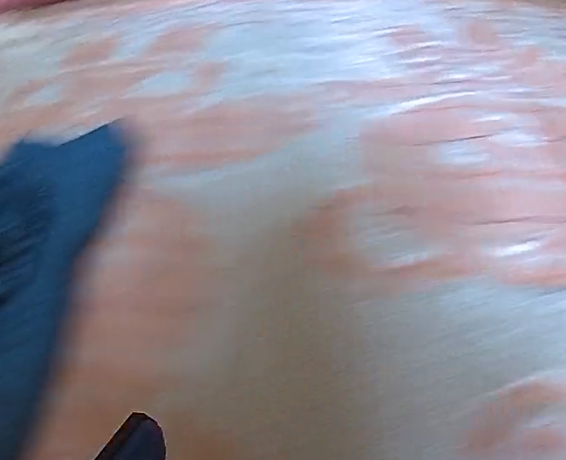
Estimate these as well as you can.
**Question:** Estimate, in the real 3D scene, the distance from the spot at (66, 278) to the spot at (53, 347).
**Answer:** Roughly 4.2 cm

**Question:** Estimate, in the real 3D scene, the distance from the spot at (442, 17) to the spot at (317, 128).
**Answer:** Roughly 26.3 cm

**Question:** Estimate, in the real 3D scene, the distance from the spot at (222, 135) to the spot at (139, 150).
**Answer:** Roughly 5.6 cm

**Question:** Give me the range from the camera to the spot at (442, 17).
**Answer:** Roughly 49.0 cm

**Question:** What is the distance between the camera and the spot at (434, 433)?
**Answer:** Roughly 15.8 cm

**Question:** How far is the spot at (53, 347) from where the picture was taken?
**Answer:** Roughly 20.3 cm

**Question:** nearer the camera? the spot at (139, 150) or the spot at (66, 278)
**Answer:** The spot at (66, 278)

